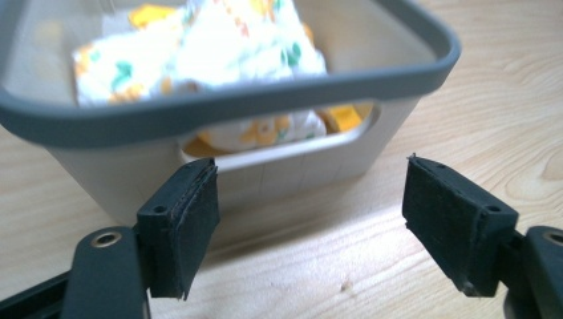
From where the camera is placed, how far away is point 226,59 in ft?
0.38

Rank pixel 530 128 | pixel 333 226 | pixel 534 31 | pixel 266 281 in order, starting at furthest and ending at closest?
1. pixel 534 31
2. pixel 530 128
3. pixel 333 226
4. pixel 266 281

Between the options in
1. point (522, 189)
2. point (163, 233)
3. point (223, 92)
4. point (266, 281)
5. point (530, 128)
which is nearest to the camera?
point (163, 233)

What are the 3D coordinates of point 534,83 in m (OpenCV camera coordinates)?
(0.270, -0.082, 0.305)

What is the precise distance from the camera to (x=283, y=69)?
13.9 centimetres

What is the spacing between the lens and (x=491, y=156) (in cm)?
22.4

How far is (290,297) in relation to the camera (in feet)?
0.47

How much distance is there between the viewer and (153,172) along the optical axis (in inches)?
4.36

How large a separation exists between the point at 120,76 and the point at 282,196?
0.352 ft

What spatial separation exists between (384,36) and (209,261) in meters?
0.17

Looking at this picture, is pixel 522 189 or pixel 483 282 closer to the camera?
pixel 483 282

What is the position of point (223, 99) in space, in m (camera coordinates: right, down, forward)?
(-0.019, -0.019, 0.092)

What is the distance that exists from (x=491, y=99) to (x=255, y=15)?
0.852ft

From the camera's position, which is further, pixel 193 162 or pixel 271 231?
pixel 271 231

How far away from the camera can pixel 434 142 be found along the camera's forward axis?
8.89 inches

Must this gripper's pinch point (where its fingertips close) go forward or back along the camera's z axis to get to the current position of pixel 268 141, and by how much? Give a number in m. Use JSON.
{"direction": "forward", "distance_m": 0.038}

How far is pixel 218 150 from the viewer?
0.15 meters

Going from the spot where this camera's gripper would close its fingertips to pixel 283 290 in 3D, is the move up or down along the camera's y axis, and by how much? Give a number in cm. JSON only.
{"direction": "down", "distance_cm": 5.8}

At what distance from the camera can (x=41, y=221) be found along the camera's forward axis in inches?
5.98

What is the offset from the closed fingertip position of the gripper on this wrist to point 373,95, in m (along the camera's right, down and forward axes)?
(0.028, -0.034, 0.003)

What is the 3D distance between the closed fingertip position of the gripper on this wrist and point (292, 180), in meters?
0.05

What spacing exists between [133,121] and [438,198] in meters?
0.09

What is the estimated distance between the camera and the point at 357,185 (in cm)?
19.0

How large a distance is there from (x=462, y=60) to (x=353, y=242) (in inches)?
10.72

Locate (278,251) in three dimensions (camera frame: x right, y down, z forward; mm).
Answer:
(-2, 50, 156)

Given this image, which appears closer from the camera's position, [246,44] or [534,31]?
[246,44]

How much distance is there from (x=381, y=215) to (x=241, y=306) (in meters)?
0.10
